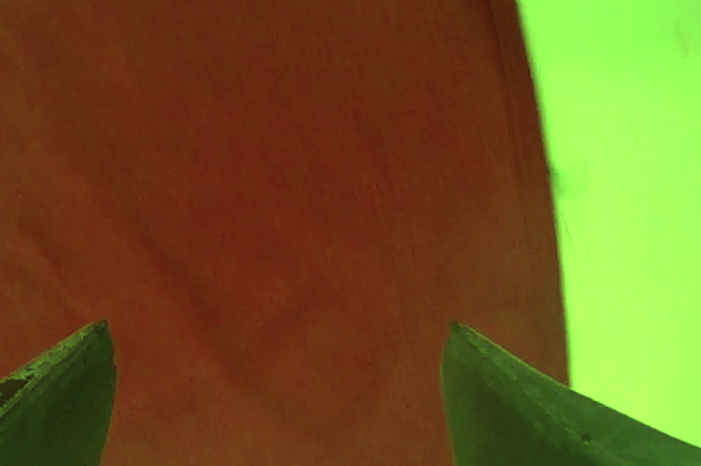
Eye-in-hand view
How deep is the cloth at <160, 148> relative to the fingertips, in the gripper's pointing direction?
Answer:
0.147 m
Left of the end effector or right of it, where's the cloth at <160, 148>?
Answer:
left
